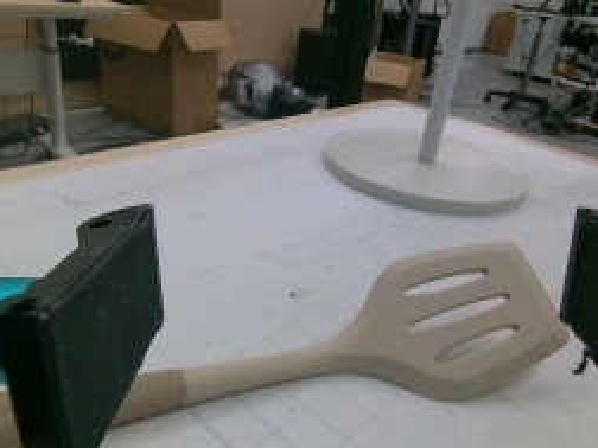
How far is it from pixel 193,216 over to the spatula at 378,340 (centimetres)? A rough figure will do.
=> 19 centimetres
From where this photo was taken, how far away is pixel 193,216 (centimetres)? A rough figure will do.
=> 39 centimetres
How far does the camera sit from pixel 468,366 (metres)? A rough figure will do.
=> 0.26 metres
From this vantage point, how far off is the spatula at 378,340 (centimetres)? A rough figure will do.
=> 26 centimetres
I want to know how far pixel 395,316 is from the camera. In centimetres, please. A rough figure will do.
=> 27 centimetres
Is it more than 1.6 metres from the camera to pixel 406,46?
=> Yes
